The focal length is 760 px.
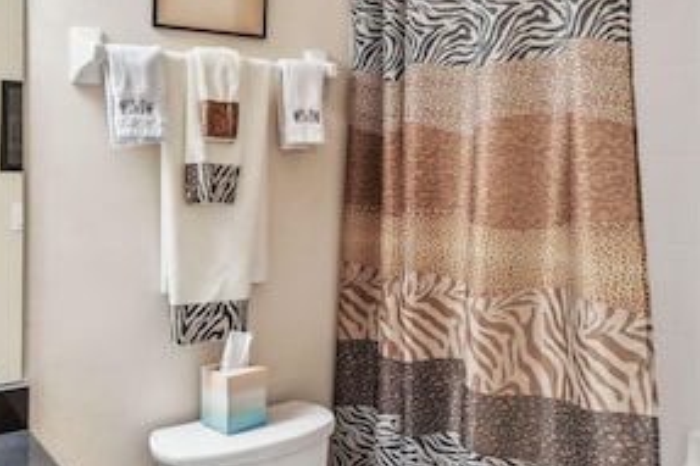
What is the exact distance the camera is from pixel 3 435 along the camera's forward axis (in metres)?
1.53

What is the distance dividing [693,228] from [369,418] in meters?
0.95

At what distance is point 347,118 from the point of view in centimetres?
199

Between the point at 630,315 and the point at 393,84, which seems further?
the point at 393,84

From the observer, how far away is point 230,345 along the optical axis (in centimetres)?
174

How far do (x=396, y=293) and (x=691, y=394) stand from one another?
789 millimetres

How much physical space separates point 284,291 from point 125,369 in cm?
43

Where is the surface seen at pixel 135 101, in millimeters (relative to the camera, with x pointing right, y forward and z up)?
(-450, 1557, 277)

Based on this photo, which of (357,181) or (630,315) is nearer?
(630,315)

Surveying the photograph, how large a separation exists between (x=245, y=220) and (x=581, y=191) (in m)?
0.74

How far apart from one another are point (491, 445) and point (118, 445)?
0.81 metres

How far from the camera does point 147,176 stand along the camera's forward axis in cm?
168

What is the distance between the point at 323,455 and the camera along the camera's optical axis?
71.1 inches

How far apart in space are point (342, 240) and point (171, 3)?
74cm

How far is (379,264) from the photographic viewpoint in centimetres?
195

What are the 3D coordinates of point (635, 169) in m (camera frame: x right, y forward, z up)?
(0.52, 1.42, 0.12)

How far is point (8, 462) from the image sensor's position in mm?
1404

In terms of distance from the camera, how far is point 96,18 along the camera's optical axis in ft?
5.20

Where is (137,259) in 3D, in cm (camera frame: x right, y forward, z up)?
(-48, 169, -6)

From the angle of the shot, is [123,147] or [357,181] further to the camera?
[357,181]

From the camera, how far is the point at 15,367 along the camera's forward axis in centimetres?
155
